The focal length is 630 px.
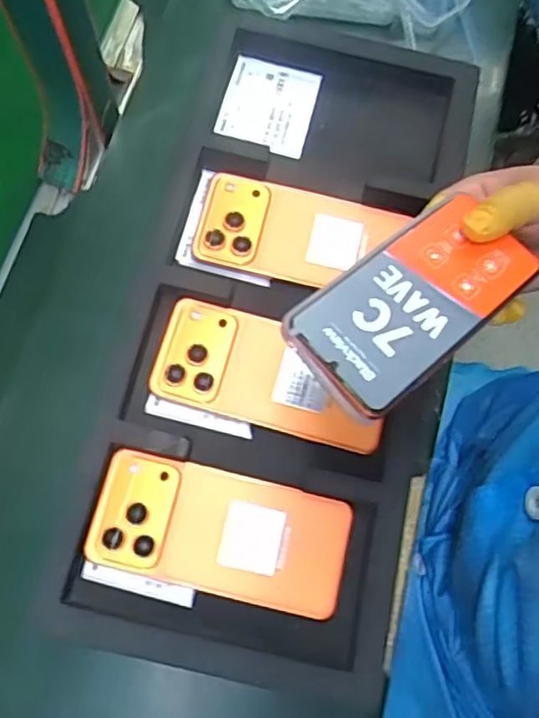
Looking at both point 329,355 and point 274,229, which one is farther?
point 274,229

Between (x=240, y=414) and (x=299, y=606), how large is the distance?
0.131 meters

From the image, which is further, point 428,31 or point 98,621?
point 428,31

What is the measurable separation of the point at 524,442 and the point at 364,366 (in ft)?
0.486

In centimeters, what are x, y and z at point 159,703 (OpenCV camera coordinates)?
(-7.9, 24.8, 44.6)

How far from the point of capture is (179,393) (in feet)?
1.424

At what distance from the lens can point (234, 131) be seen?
0.513 m

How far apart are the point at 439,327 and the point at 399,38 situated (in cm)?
44.0

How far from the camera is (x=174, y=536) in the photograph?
404mm

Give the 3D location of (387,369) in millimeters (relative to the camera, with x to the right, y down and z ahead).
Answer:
(66, 6, 349)

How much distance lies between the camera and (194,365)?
43.9 centimetres

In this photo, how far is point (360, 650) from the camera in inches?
15.15

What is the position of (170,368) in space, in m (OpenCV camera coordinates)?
(-0.069, 0.007, 0.435)

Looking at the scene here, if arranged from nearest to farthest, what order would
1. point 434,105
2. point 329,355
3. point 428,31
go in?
point 329,355
point 434,105
point 428,31

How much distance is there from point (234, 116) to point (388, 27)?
26.5 cm

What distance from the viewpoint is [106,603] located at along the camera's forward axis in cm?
39.7

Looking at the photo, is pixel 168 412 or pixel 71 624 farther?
pixel 168 412

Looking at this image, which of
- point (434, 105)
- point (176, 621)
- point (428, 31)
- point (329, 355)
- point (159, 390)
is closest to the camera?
point (329, 355)

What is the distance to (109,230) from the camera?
570 mm

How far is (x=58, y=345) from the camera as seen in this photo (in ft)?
1.733

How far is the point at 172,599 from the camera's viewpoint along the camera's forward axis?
0.400m

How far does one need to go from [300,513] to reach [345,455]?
0.050m

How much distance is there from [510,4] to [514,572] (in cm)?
63.1
